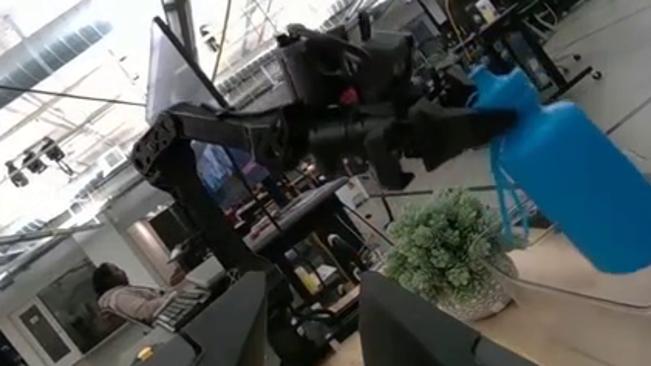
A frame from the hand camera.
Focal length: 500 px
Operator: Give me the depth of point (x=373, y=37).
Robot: 480 mm
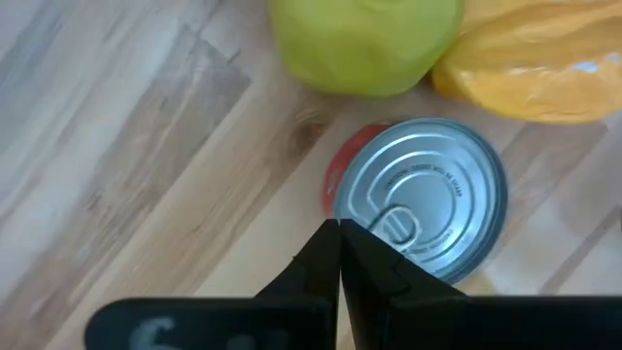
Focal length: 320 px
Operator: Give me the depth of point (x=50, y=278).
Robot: 157 mm
